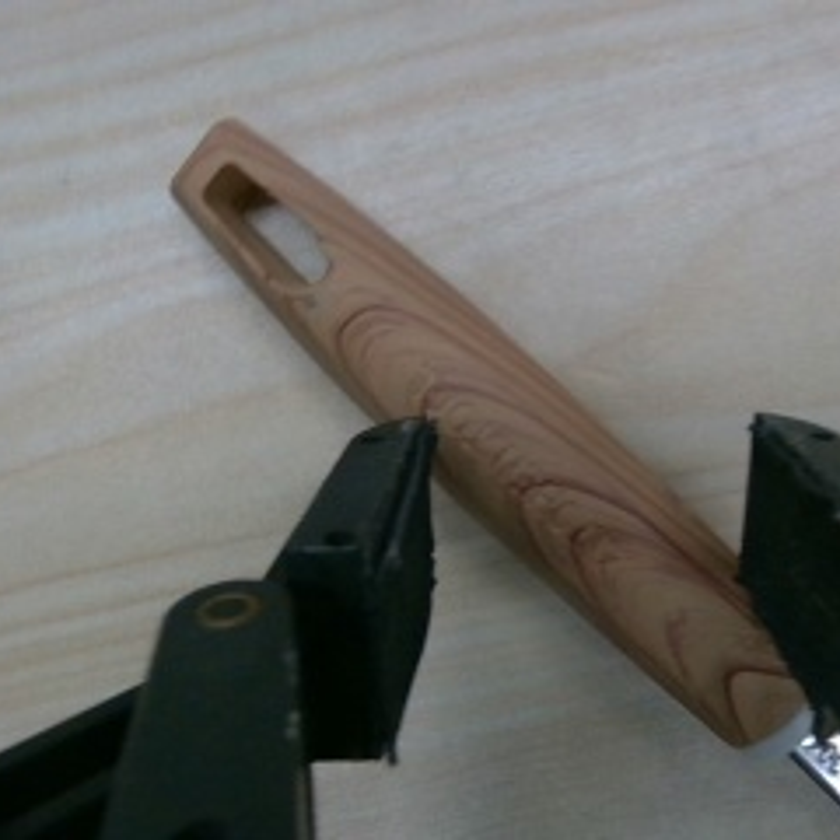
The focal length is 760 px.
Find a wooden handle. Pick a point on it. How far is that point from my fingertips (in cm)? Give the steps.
Where the fingertips would meet: at (593, 470), depth ~ 11.4 cm
Wooden handle: at (488, 428), depth ~ 10.3 cm
Forward = object depth - fingertip depth = 10.3 - 11.4 = -1.1 cm
Right of the fingertips ~ -1.5 cm
Down from the fingertips ~ -0.6 cm
Total distance = sqrt(forward**2 + right**2 + down**2) = sqrt((-1.1)**2 + (-1.5)**2 + (-0.6)**2) = 2.0 cm
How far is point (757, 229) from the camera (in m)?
0.125
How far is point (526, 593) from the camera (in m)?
0.128
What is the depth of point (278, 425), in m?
0.125
